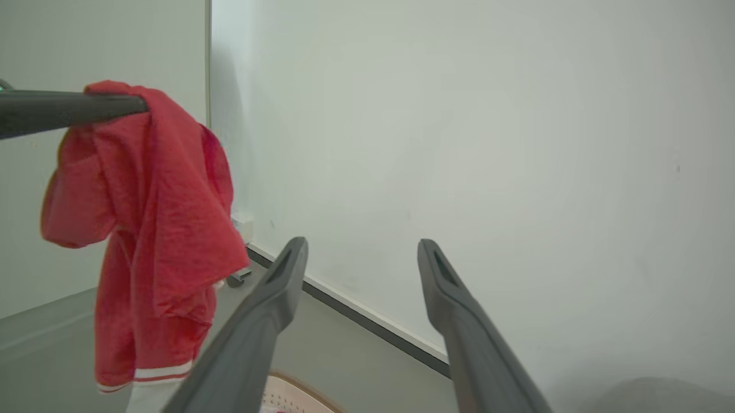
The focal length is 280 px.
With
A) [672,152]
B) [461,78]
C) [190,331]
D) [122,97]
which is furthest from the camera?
[461,78]

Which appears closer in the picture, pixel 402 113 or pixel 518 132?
pixel 518 132

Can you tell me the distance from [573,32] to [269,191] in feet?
2.702

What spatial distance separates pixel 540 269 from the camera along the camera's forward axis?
1.736 feet

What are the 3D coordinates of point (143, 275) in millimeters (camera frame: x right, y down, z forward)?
(-161, 34, 197)

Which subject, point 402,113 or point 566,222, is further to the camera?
point 402,113

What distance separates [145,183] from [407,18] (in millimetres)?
570

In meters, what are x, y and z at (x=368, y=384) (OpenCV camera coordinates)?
(0.006, 0.372, 0.658)

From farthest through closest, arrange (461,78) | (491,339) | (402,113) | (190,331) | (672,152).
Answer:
(402,113), (461,78), (672,152), (190,331), (491,339)

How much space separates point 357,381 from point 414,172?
510 mm

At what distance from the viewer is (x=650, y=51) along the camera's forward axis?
371mm

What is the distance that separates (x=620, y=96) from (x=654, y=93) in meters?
0.042

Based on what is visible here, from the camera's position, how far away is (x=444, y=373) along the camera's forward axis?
0.696m

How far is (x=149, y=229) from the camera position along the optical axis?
192 millimetres

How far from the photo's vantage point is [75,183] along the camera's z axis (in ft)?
0.541

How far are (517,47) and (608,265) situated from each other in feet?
1.334

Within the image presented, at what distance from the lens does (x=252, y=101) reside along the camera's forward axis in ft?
2.738

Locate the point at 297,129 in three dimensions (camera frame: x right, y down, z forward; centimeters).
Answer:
(-19.1, -27.2, 76.7)

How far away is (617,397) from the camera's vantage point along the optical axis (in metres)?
0.382

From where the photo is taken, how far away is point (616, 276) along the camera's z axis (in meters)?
0.464

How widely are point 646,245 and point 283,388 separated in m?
0.649

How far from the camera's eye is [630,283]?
0.456 metres

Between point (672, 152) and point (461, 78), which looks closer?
point (672, 152)
